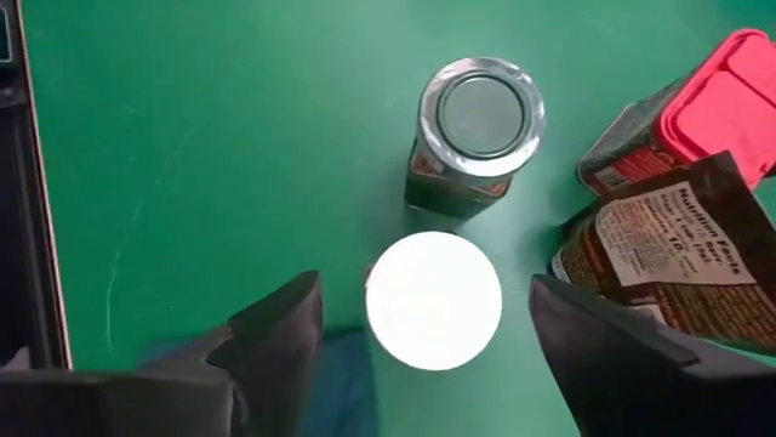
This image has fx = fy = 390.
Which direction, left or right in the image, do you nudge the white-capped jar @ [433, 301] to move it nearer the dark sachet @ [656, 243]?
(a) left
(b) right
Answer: b
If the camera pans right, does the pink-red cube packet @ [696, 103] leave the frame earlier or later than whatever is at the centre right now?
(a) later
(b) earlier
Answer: a
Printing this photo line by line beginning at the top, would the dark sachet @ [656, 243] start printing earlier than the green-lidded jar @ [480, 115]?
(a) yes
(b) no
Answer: b
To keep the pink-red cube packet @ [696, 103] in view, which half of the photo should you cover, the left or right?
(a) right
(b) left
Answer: b
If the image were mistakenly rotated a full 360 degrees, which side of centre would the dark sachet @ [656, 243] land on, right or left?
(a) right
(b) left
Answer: a
